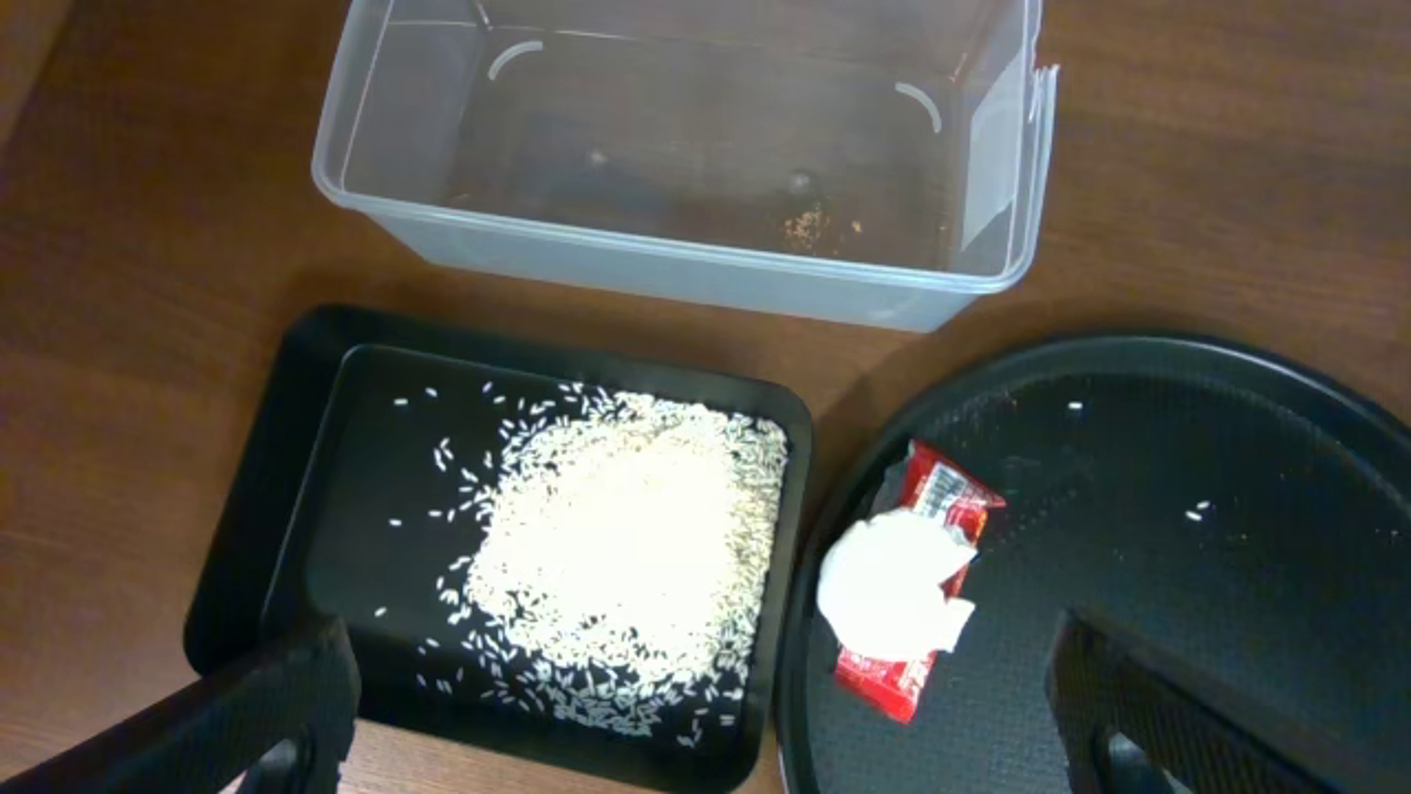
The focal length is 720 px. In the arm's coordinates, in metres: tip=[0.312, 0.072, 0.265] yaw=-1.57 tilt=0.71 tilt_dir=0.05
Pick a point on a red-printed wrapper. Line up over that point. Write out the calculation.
Red-printed wrapper: pixel (885, 682)
Spot straight below the gripper: (727, 601)
Offset right in the image ≈ 0.076 m
Offset up in the image ≈ -0.037 m
Image right, in the arm's axes = (cos(yaw), sin(yaw)) = (cos(-1.57), sin(-1.57)) = (0.001, -1.000)
Image up, in the arm's axes = (-sin(yaw), cos(yaw)) = (1.000, 0.001)
Move = offset right * image right + offset up * image up = 0.076 * (0.001, -1.000) + (-0.037) * (1.000, 0.001) = (-0.037, -0.076) m
Target = tip + move = (0.312, 0.072) + (-0.037, -0.076) = (0.275, -0.004) m
Distance to move = sqrt((-0.037)^2 + (-0.076)^2) = 0.085 m
Already lined up (within 0.02 m)? 0.085 >= 0.02, so no
